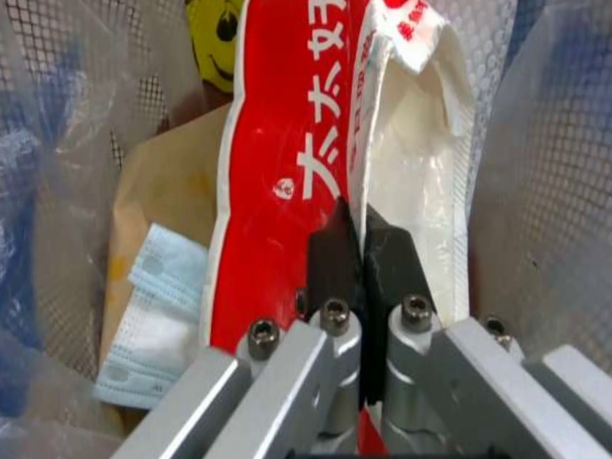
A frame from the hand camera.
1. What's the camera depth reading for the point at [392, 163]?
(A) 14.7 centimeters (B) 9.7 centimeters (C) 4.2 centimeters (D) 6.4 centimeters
(A) 14.7 centimeters
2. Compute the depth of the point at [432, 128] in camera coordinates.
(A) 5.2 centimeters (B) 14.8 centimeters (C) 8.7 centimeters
(B) 14.8 centimeters
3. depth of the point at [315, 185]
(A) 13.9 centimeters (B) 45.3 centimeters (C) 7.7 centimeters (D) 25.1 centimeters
(A) 13.9 centimeters
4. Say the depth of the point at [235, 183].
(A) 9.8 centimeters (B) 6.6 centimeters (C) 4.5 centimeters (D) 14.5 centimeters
(D) 14.5 centimeters
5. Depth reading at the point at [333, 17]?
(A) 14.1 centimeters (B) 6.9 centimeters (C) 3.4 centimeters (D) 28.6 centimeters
(A) 14.1 centimeters
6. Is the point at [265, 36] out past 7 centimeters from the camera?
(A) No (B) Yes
(B) Yes
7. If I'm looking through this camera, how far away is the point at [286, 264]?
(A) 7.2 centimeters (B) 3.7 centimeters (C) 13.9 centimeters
(C) 13.9 centimeters
